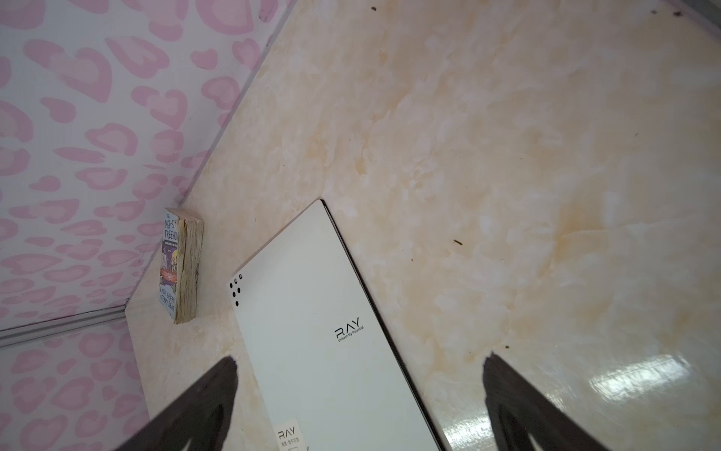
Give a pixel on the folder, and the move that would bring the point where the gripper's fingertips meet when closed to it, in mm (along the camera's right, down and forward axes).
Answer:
[331, 332], offset (-34, 78, 232)

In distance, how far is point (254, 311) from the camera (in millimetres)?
408

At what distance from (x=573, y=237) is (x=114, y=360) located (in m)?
1.11

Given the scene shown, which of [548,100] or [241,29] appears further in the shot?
[241,29]

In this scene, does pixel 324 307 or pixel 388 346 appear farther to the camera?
pixel 324 307

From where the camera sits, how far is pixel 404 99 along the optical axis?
0.27 metres

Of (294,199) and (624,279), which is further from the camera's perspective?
(294,199)

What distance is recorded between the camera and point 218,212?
0.47m

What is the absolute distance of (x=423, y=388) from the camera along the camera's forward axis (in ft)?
0.87

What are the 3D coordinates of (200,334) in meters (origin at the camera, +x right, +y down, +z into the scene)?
(-0.320, 0.206, 0.512)

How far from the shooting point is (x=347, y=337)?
31.3cm

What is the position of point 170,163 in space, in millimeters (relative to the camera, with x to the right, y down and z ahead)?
(-368, -115, 493)

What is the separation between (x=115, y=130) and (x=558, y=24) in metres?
0.58

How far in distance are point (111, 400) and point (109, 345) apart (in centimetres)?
14.5

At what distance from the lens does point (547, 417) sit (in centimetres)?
6.5

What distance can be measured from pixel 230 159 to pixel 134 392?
0.77 m

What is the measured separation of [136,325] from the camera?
28.04 inches

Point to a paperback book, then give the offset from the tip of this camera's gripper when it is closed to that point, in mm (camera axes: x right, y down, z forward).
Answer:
(181, 265), offset (-338, 21, 389)

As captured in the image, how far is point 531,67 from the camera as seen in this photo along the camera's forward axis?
20.9cm
